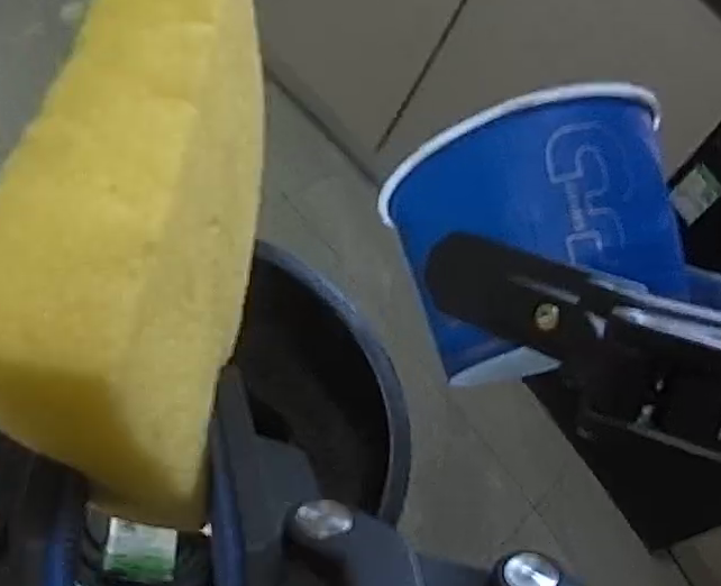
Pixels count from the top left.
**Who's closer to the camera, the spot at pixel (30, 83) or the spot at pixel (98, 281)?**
The spot at pixel (98, 281), by the look of it.

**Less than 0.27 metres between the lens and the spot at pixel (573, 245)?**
Yes.

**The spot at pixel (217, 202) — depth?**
I'd say 0.093 metres.

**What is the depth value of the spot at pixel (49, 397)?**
Looks like 0.064 metres.

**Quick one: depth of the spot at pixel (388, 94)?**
Looks like 1.295 metres.

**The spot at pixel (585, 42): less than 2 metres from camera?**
Yes.

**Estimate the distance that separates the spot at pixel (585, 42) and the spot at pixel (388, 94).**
Close to 0.444 metres.

